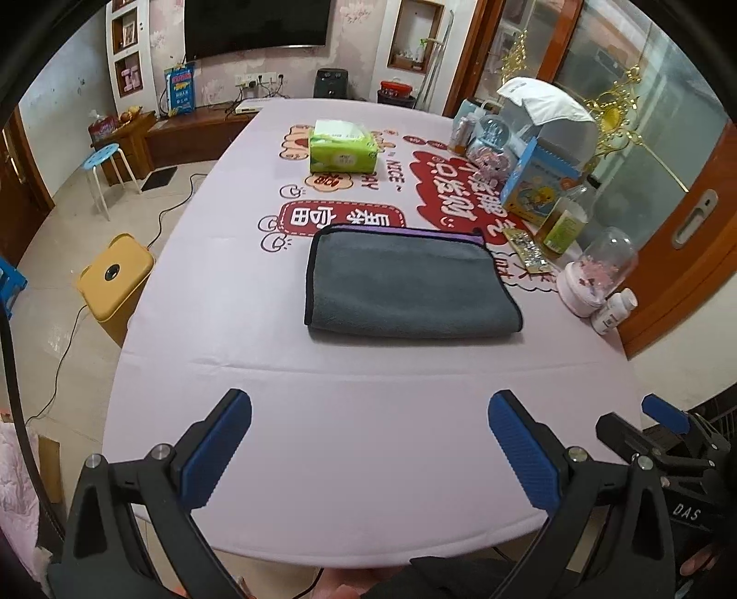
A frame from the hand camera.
Q: Relative to the camera, is the pink tablecloth at (349, 414) nearer than the grey towel at (406, 287)? Answer yes or no.
A: Yes.
Q: Farther one, the surface at (352, 108) or the green tissue pack at (343, 150)?
A: The surface at (352, 108), it's more distant.
Q: Is the blue box at (536, 182) nearer the camera than the surface at (294, 88), or is it the reverse?
A: It looks like the blue box at (536, 182) is nearer.
Q: What's the z-distance of the surface at (486, 83) from the camera?
A: Its depth is about 1093 millimetres.
Q: How far off is the surface at (501, 388) from whoever took this picture?
A: About 338 millimetres from the camera.
Q: How far does the surface at (536, 435) lie from the point of view of this shot?
A: Its depth is about 77 millimetres.
Q: how far away is the surface at (515, 228) from the camera in this shot
A: I'd say 523 millimetres.
Q: What's the camera's distance to the surface at (507, 95)?
A: 558 millimetres, roughly.
